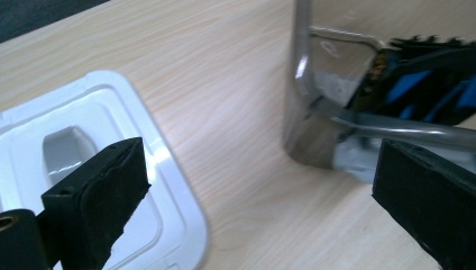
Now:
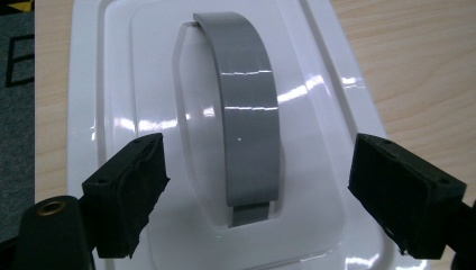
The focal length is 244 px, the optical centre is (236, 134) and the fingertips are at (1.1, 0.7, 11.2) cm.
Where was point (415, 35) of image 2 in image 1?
[197, 94]
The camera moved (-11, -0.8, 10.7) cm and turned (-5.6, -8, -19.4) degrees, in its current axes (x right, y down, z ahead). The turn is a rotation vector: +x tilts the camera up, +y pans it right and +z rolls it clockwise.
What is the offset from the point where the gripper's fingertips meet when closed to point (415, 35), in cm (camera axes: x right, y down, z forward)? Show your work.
Match in image 1: (197, 94)
Lens distortion: small
Corrected for the turn = (197, 94) rotated by (5.6, 8, 19.4) degrees = (250, 65)
Disparity in x = 250 − 415 = -165 px
Pixels from centre = 250 − 236 = 14 px
Depth = (focal length × move right − pixels from centre × move ahead) / disparity = (244 × (-11) − 14 × 10.7) / (-165) = (-2684 − 149.8) / (-165) = -2833.8 / (-165) = 17.2 cm
Right of the camera ≈ 12.8 cm
Down from the camera ≈ -7.1 cm
Offset = (right, down, depth) − fingertips = (12.8, -7.1, 17.2) − (1.1, 0.7, 11.2) = (11.7, -7.8, 6.0) cm
Is that point where the fingertips would close? no
